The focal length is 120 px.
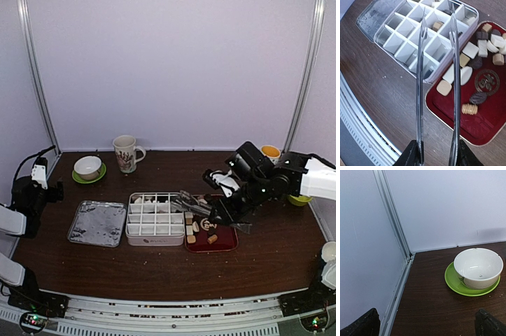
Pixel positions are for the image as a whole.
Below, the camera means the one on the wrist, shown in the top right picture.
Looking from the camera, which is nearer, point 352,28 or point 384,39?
point 384,39

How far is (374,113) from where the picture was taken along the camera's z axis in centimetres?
30.7

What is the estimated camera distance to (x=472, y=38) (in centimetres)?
22.0

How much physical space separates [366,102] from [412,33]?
238 mm

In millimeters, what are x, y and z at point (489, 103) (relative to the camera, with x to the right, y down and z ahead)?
(136, 43, 210)

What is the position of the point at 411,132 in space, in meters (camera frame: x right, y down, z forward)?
(-0.029, 0.120, 0.265)

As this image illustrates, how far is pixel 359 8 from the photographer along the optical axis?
15.44 inches

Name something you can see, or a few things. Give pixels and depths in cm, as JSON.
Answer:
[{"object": "dark-red tray", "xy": [502, 114], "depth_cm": 19.8}, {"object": "white divided box", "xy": [397, 43], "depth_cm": 26.8}]

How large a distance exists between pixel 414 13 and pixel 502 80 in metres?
0.247

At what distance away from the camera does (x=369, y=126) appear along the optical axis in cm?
31.0

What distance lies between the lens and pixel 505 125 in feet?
0.641

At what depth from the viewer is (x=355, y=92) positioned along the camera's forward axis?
33.9cm

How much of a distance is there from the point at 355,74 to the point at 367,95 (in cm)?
9.7

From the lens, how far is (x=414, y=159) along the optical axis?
0.077 meters

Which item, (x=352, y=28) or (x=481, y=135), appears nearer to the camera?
(x=481, y=135)

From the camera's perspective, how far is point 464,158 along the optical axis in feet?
0.205

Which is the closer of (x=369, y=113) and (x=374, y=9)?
(x=369, y=113)

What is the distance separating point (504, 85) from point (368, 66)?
1.178 ft
